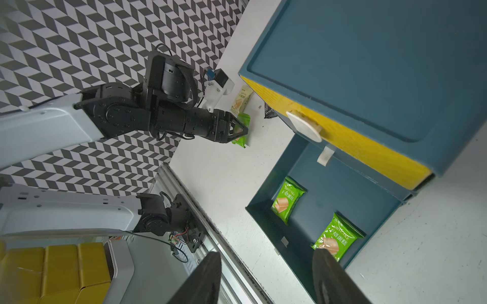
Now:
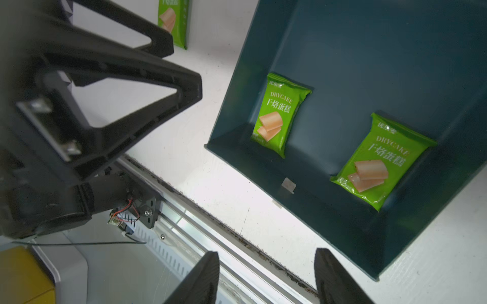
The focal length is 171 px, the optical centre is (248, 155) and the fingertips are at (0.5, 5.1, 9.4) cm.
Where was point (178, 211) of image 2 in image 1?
[213, 243]
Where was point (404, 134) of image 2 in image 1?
[346, 227]
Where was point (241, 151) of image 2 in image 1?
[263, 214]
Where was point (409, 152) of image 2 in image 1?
[349, 238]
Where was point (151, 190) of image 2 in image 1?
[201, 225]
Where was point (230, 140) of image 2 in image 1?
[259, 207]
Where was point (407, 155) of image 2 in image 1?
[348, 240]
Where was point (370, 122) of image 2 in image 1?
[332, 216]
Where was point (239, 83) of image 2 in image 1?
[271, 177]
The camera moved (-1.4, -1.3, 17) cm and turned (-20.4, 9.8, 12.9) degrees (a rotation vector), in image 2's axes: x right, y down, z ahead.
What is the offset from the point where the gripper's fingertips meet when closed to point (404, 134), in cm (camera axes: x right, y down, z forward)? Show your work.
Match in image 1: (346, 227)
Lens distortion: small
Corrected for the turn = (346, 227) rotated by (20.4, -9.8, -12.9) degrees = (311, 143)
Disparity in x = 311 - 404 = -93 px
Pixels from centre = 311 - 248 = 63 px
Depth = (focal length · move right - pixels from centre · move ahead) / disparity = (171 · (-1.4) - 63 · 17) / (-93) = (-239.4 - 1071) / (-93) = -1310.4 / (-93) = 14.1 cm
Right of the camera = (x - centre x) · depth / focal length = (404 - 248) · 14.1 / 171 = 12.9 cm
Down from the camera = (y - centre y) · depth / focal length = (134 - 155) · 14.1 / 171 = -1.7 cm
From the fingertips = (right, down, depth) - fingertips = (12.9, -1.7, 14.1) - (0.5, 5.1, 9.4) = (12.4, -6.8, 4.7) cm
Between the fingers? no
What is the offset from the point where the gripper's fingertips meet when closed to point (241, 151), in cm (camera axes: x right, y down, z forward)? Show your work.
Match in image 1: (263, 214)
Lens distortion: small
Corrected for the turn = (263, 214) rotated by (20.4, -9.8, -12.9) degrees = (239, 150)
Disparity in x = 239 - 241 = -2 px, too small to triangulate
Depth by eye ≈ 20.4 cm
Right of the camera = (x - centre x) · depth / focal length = (241 - 248) · 20.4 / 171 = -0.8 cm
Down from the camera = (y - centre y) · depth / focal length = (151 - 155) · 20.4 / 171 = -0.5 cm
From the fingertips = (right, down, depth) - fingertips = (-0.8, -0.5, 20.4) - (0.5, 5.1, 9.4) = (-1.3, -5.6, 11.0) cm
Between the fingers? no
